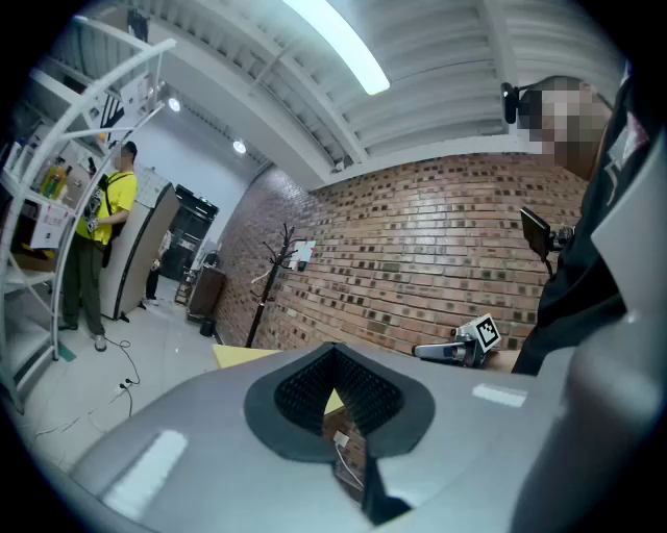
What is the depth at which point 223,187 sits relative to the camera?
4.971m

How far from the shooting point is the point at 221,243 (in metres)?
4.389

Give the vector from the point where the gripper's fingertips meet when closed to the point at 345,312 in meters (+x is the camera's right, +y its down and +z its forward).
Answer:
(0.062, 0.257, 0.891)

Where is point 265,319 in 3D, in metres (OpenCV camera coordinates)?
(-0.707, 0.546, 1.475)

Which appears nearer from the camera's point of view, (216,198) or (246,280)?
(246,280)

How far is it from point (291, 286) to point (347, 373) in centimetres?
140.6

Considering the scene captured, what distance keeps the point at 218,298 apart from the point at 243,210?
2.835 meters

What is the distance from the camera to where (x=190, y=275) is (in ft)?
8.884

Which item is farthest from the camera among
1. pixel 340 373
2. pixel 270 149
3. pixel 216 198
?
pixel 216 198

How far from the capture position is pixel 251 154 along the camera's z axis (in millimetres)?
5328

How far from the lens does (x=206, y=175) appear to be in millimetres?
4418

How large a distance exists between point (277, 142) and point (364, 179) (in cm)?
100.9

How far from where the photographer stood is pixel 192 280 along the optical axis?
2694 millimetres

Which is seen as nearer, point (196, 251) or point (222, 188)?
point (196, 251)

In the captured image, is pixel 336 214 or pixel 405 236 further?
pixel 336 214

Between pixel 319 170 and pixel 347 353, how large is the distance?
6.749ft

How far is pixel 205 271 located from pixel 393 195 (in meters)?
3.047

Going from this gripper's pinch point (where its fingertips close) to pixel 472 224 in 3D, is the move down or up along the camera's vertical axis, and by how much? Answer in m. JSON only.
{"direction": "up", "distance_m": 0.294}

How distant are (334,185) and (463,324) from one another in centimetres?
176.2

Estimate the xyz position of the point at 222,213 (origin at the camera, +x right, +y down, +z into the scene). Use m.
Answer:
(-4.298, -1.985, 5.113)

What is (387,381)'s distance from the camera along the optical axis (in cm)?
6.1

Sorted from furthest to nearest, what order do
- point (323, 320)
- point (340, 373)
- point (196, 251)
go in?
1. point (196, 251)
2. point (323, 320)
3. point (340, 373)

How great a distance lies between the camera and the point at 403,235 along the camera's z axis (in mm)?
972

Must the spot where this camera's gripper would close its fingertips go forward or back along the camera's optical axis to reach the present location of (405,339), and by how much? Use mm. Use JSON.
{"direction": "forward", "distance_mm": 619}

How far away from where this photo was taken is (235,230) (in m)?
3.809

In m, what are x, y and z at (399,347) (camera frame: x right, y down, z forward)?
(0.337, 0.426, 0.730)

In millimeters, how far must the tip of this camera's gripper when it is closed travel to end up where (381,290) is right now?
859
